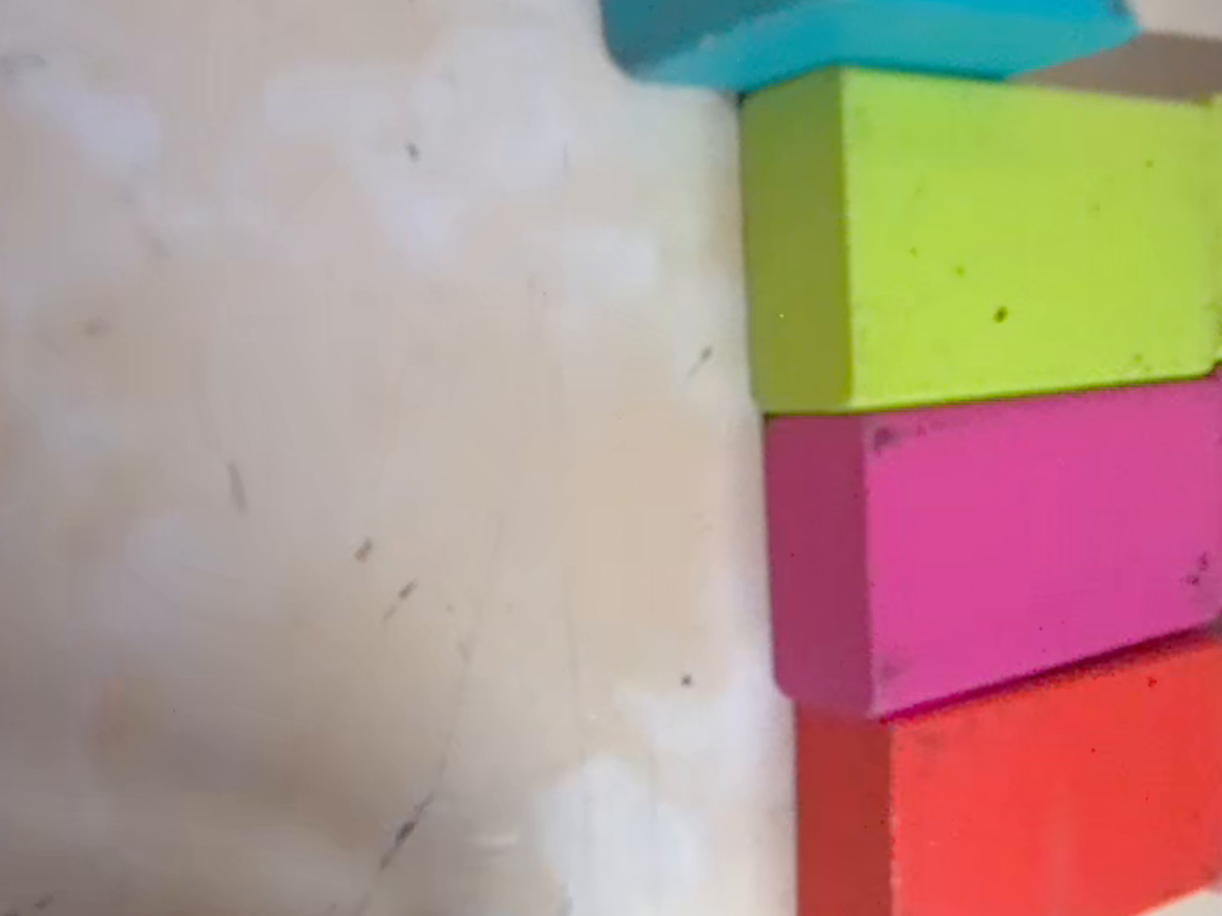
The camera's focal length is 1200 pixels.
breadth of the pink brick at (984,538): 2.7 cm.
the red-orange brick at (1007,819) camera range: 12.8 cm.
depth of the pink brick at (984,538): 12.2 cm.
